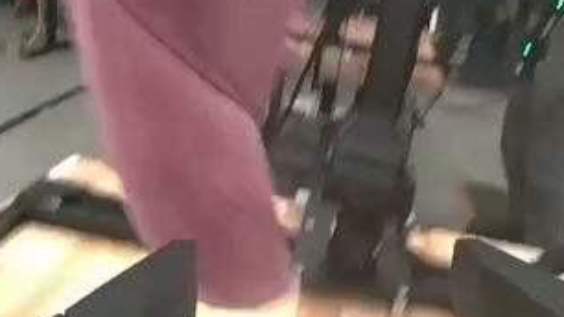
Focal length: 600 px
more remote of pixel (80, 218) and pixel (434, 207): pixel (434, 207)
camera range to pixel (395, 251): 63.7 centimetres
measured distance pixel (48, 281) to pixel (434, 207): 234.5 centimetres
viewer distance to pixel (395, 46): 54.0 centimetres
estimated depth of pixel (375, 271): 61.0 centimetres
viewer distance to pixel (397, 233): 62.8 centimetres
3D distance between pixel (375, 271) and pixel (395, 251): 4.0 centimetres
